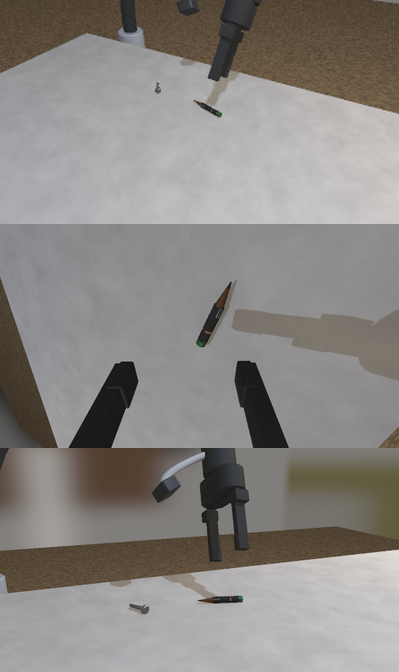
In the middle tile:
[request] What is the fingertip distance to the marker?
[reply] 0.079 m
